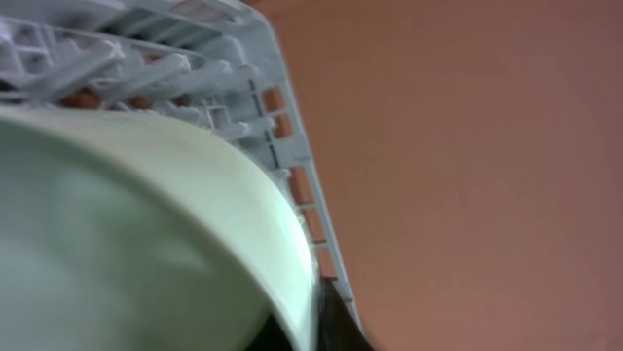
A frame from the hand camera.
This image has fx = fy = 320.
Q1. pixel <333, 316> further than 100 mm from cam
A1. No

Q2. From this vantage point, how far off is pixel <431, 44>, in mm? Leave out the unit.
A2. 483

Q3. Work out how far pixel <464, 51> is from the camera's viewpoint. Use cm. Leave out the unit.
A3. 46.8

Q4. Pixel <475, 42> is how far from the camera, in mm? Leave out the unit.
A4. 463

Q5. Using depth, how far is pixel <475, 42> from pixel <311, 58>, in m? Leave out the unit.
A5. 0.252

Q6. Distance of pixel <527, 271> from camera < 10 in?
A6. No

